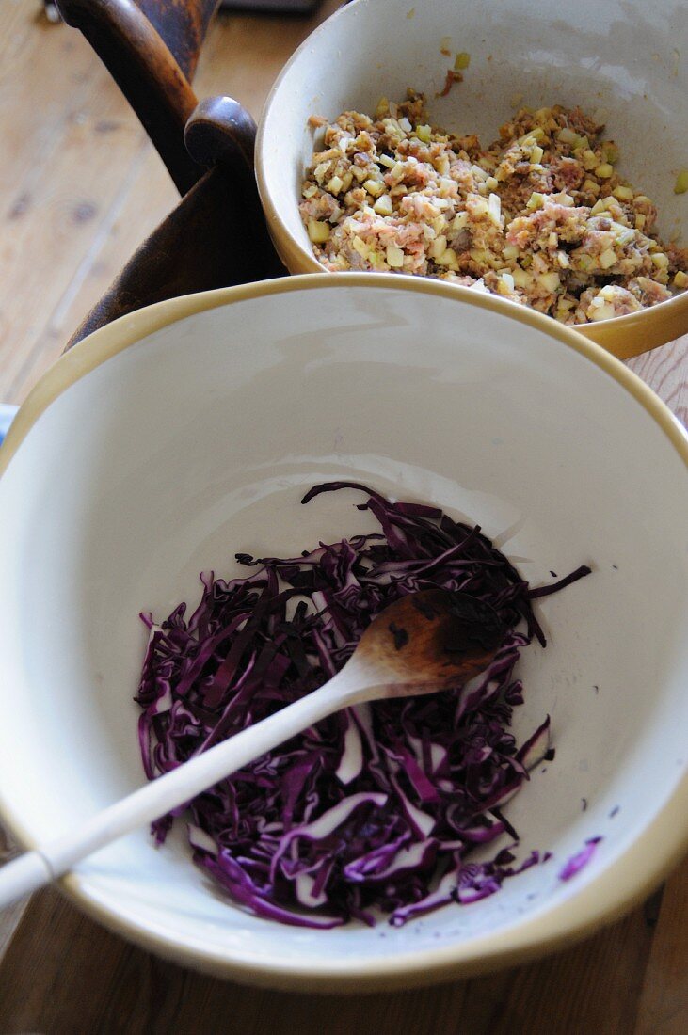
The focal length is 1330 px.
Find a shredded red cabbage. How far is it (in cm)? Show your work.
Location: (354, 761)
Edge pixels: (339, 922), (351, 485)
Span in pixels = √((351 − 339)² + (922 − 485)²) = 437 px
True span ≈ 21.0 cm
Depth = focal length × true span / span in pixels = 1330 × 21.0 / 437 = 63.9 cm
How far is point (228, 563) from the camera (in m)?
0.728
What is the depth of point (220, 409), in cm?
70.5
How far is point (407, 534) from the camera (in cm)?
72.4
